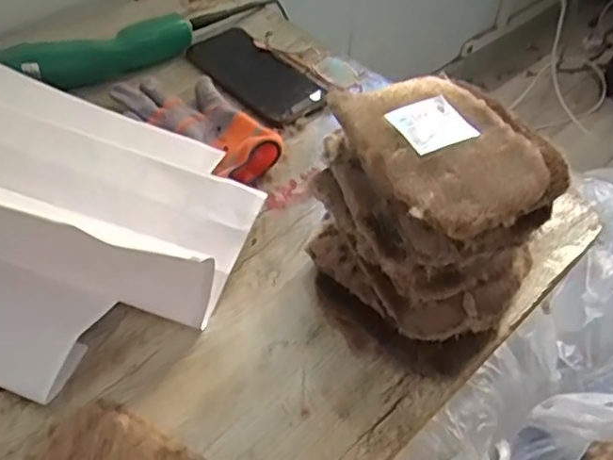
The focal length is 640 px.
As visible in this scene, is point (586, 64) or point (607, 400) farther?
point (586, 64)

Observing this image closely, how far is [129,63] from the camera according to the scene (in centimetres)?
67.2

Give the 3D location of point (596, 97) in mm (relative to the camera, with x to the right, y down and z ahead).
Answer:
(780, -356, 1715)

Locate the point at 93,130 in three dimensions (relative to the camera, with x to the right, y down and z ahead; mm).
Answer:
(-191, -89, 574)

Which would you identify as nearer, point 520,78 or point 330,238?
point 330,238

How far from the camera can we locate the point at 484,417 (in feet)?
2.414

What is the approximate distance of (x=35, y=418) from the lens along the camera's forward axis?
1.364 ft

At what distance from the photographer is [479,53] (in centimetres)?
163.4

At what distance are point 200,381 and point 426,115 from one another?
0.767 ft

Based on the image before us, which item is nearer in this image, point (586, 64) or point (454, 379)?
point (454, 379)

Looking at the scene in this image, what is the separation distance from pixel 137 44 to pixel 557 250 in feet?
1.517

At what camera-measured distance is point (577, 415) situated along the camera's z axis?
2.117 ft

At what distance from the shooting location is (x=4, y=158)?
52.2 cm

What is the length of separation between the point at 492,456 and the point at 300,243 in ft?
1.240

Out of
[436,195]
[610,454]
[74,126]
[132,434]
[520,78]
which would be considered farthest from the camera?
[520,78]

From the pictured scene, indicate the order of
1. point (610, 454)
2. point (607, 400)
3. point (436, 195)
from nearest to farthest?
point (436, 195) → point (610, 454) → point (607, 400)

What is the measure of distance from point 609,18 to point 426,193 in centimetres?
196.8

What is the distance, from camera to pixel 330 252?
1.565 ft

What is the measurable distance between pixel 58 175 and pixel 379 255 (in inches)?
11.16

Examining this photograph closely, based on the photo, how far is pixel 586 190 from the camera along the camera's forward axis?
3.285 ft

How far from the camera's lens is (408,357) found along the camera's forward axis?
1.470 ft

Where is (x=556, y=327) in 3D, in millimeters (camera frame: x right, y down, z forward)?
(331, 129, 841)

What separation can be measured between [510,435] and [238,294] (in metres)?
0.429
